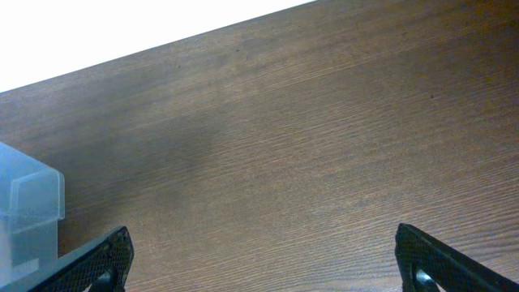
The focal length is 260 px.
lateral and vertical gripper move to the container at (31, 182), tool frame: 12 inches left and 5 inches down
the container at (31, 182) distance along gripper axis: 9 inches
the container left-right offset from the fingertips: 12 inches left
